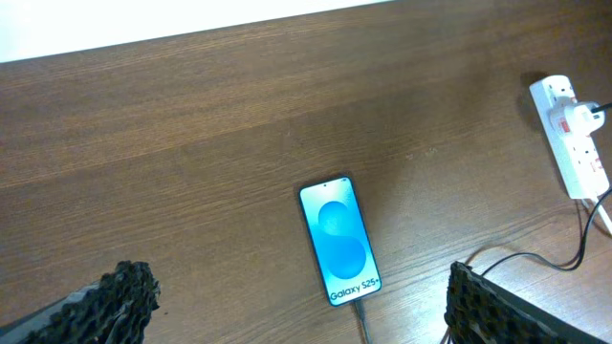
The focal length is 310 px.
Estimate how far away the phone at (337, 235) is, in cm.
40.3
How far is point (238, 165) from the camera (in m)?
0.407
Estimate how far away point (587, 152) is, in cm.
50.4
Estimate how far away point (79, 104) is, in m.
0.377
